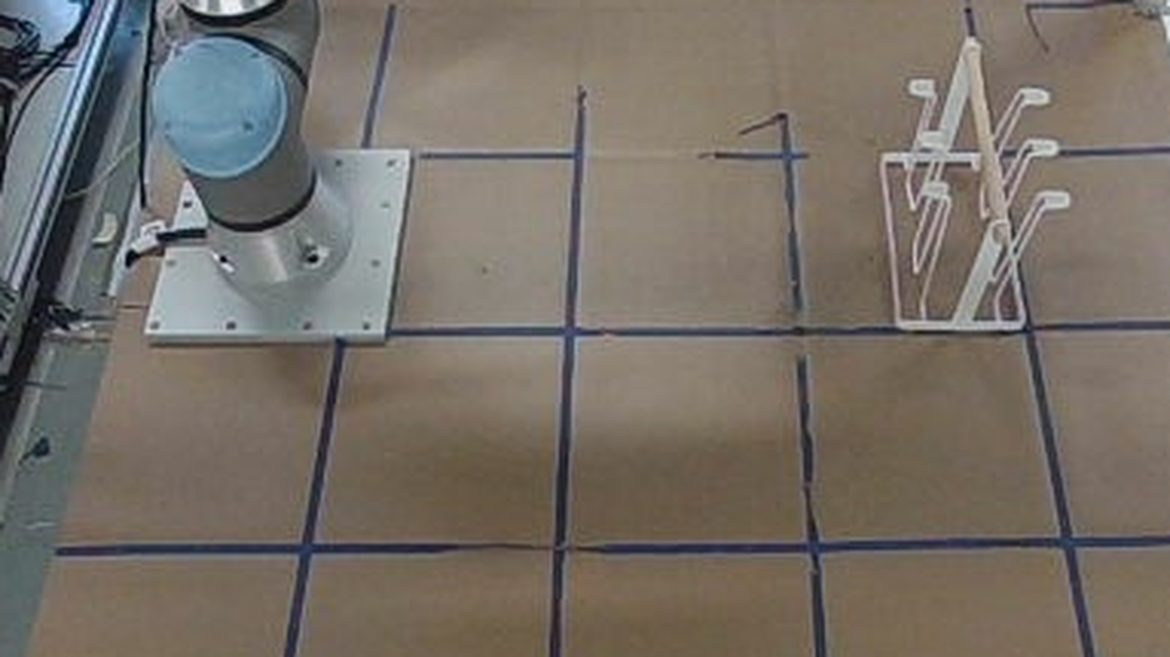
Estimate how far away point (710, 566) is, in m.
1.055
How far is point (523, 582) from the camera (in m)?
1.046
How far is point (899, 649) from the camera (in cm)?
101.1
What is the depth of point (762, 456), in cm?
111.0
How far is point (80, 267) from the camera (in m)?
2.206
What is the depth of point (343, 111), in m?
1.336
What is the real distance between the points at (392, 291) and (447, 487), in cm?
24.0
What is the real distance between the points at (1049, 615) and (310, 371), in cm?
76.3
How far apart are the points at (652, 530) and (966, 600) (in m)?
0.297
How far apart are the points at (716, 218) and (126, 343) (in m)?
0.640
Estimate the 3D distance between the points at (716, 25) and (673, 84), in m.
0.111
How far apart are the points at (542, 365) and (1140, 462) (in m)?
0.601
